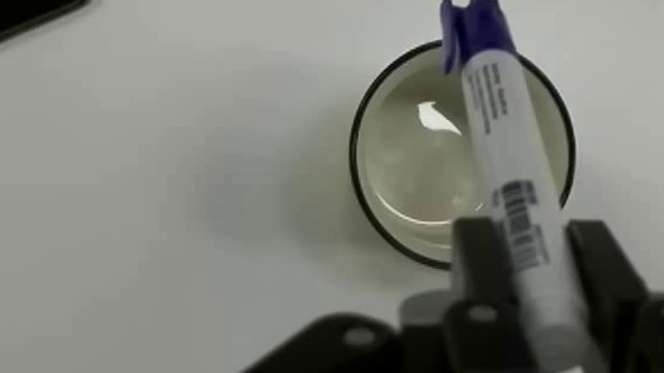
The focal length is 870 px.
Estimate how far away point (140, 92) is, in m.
0.426
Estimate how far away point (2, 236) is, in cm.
42.0
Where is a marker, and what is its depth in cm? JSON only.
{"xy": [477, 36], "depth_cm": 20.3}
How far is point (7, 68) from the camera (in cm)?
41.9
